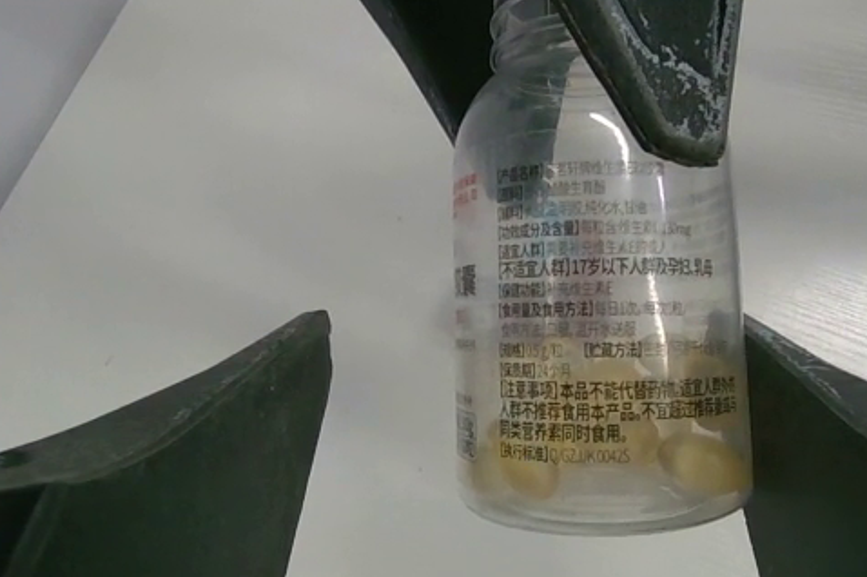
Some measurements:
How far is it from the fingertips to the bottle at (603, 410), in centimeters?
about 5.1 cm
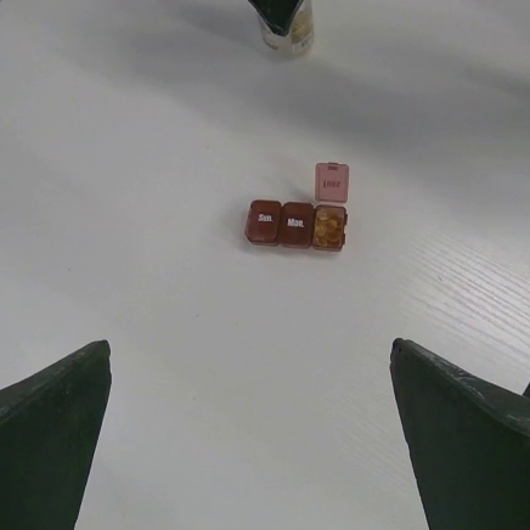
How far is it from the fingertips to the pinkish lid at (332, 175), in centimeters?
about 27.8 cm
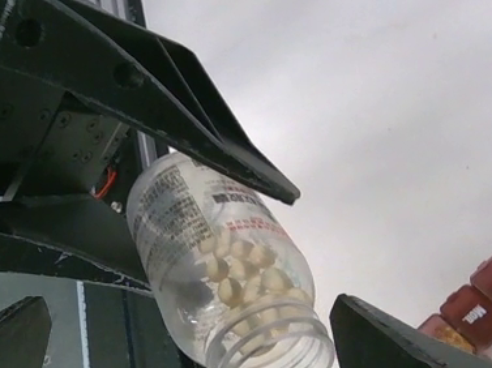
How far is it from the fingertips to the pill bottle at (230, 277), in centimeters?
about 1.5 cm
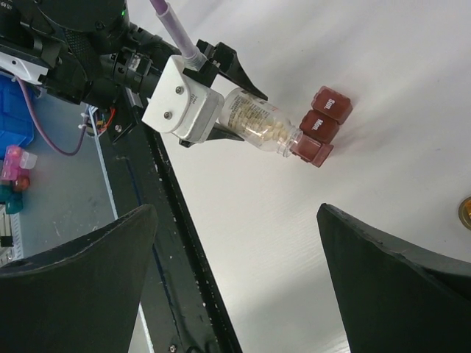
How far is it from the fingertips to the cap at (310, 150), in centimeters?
about 21.4 cm
